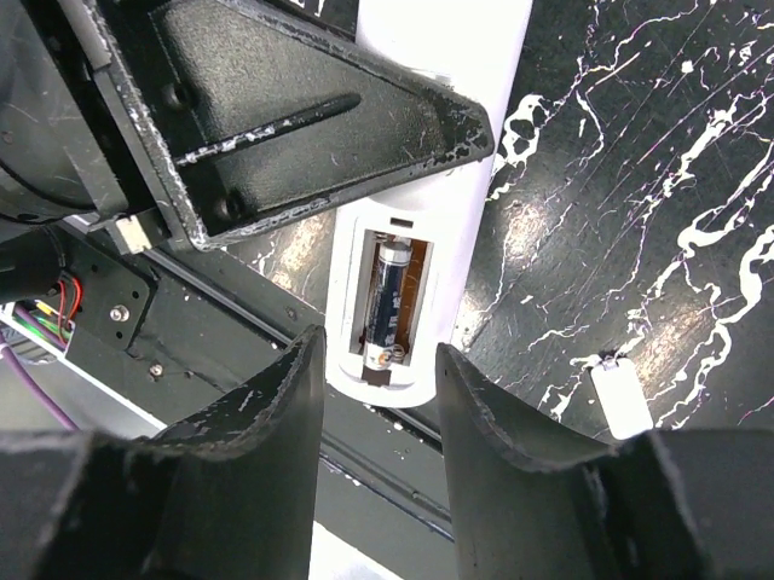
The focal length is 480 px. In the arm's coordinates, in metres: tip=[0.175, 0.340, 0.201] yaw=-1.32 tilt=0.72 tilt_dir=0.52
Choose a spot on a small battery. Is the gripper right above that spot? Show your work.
Small battery: pixel (393, 262)
Spot straight below the gripper: (391, 350)
Error right in the picture ≈ 0.002 m
Error up in the picture ≈ 0.029 m
Picture right, in the arm's axes = (cos(yaw), sin(yaw)) = (cos(-1.32), sin(-1.32)) = (0.248, -0.969)
Picture up, in the arm's axes = (-sin(yaw), cos(yaw)) = (0.969, 0.248)
Move = error right × picture right + error up × picture up = 0.002 × (0.248, -0.969) + 0.029 × (0.969, 0.248) = (0.029, 0.005) m
Target = tip + move = (0.175, 0.340) + (0.029, 0.005) = (0.204, 0.345) m
Distance to move = √(0.029² + 0.005²) = 0.029 m
Lined up (within 0.02 m)? 0.029 ≥ 0.02, so no
